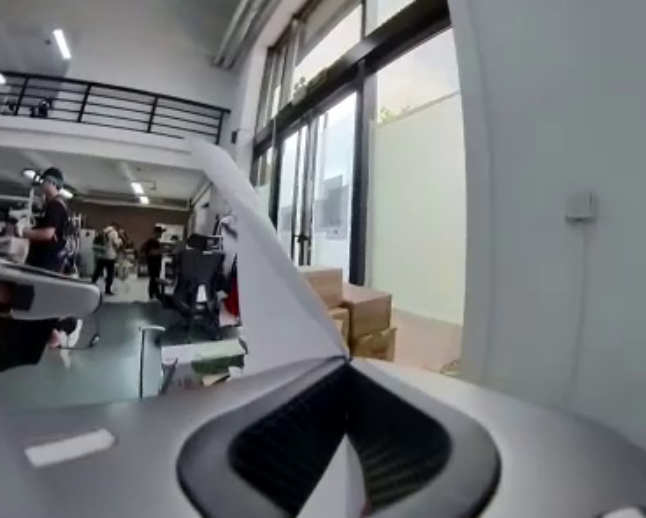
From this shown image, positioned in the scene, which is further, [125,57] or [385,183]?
[125,57]

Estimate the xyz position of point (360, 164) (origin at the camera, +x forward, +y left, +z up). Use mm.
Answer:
(1705, -254, 649)

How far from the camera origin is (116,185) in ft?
16.530

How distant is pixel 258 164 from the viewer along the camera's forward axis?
376.2 cm

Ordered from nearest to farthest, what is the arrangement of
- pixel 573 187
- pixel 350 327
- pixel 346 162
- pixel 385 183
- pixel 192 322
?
pixel 573 187, pixel 350 327, pixel 385 183, pixel 346 162, pixel 192 322

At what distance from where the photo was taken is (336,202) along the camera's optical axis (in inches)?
80.13

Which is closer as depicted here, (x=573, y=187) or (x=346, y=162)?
(x=573, y=187)

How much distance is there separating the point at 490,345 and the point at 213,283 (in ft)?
8.466

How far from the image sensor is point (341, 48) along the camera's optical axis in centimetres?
199.4

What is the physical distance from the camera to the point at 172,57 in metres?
3.756

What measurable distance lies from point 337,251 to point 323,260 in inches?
9.07

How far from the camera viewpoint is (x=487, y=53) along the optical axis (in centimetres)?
69.0

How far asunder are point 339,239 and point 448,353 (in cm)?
112.6

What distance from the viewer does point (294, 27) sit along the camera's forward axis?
2.943 meters

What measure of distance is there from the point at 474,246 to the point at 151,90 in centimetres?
543.7

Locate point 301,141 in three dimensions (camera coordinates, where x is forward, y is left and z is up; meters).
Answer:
(2.493, 0.237, 1.183)

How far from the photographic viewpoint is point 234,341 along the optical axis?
117.5 centimetres

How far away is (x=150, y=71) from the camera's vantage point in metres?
3.608

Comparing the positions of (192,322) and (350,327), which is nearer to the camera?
(350,327)

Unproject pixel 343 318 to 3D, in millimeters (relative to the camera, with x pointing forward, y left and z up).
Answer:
(1100, -83, -252)

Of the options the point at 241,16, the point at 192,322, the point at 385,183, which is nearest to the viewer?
the point at 385,183

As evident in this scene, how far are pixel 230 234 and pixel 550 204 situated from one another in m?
2.812

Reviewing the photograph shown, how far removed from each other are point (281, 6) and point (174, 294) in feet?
13.039
